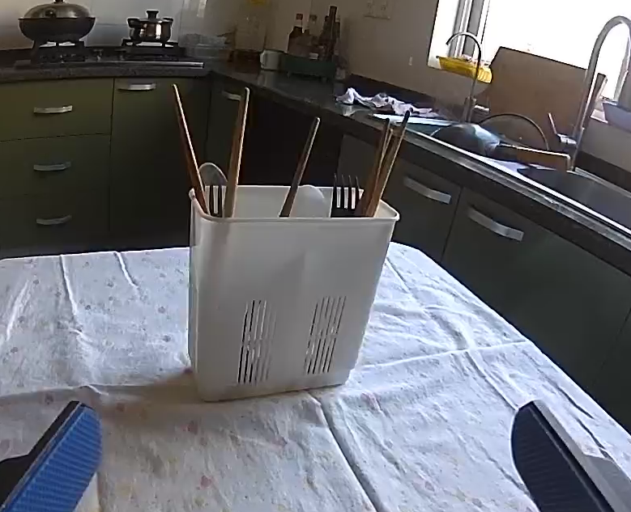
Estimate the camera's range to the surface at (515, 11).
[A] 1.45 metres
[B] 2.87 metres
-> [A] 1.45 metres
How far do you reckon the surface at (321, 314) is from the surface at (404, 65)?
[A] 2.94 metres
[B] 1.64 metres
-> [B] 1.64 metres
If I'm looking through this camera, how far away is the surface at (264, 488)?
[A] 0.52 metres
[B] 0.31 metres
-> [B] 0.31 metres
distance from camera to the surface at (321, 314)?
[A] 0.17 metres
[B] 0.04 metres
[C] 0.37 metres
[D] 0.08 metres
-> [C] 0.37 metres
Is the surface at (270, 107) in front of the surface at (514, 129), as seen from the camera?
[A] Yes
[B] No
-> [B] No
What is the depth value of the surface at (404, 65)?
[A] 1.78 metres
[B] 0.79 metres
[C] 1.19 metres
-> [A] 1.78 metres
